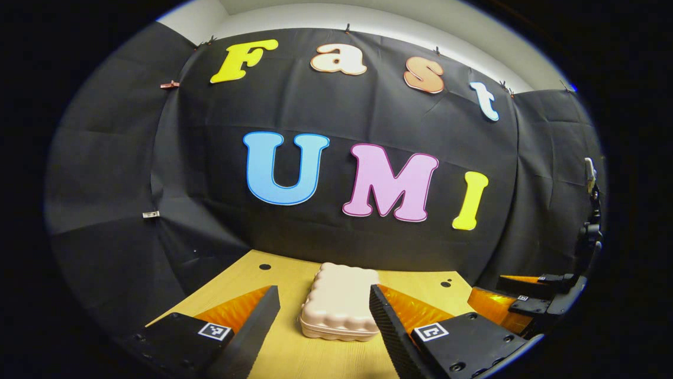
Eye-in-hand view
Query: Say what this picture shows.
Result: A wide-angle view from a gripper shows a pale, bumpy-lidded case on a wooden table, with colourful letters on a black cloth behind it.
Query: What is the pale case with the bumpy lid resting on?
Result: It is resting on a light wooden table.
Query: Give me the range from the camera to the small pale pink suitcase at pixel <339, 303>.
Result: 16.0 inches
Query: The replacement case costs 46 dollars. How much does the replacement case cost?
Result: The replacement case costs 46 dollars.
Query: For this image, is point <227, 111> less than 11 inches away from the camera?
Result: No
Query: farther from camera: point <450, 270> than point <345, 315>?
Result: Yes
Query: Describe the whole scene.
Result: A light wooden table stands in front of black cloth hung across the wall, with large colourful letters on it spelling "Fast UMI". A closed, pale case with a bumpy lid sits on the table between two gripper fingers that have orange parts and black-and-white markers. Another dark device with orange parts is visible at the right.
